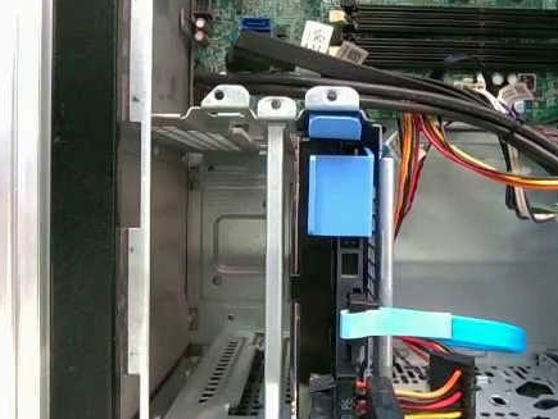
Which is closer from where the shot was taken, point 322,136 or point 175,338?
point 322,136

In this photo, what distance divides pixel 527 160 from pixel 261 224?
15.9 cm

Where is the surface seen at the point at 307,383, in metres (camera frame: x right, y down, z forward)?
(0.010, 0.058, 0.170)

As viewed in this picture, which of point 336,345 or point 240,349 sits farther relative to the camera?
point 240,349

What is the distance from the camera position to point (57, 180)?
151mm

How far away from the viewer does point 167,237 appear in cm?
27.2

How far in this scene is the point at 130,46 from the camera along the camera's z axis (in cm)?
15.5

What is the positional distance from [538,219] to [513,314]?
0.254ft

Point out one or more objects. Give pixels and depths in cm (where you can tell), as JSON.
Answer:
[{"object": "flat blue cable", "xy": [438, 329]}, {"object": "disk", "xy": [340, 199], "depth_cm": 16.4}]

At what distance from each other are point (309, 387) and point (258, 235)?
16.0cm

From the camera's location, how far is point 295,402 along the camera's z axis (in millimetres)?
169

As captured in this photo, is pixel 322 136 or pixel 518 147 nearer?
pixel 322 136

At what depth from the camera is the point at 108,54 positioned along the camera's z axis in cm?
14.9

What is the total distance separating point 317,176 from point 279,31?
0.552 ft

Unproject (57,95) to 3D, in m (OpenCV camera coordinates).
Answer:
(-0.063, -0.033, 0.150)

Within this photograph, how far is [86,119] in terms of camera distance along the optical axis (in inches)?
5.89

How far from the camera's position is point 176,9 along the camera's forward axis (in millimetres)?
274

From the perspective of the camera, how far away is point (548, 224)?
1.031 ft
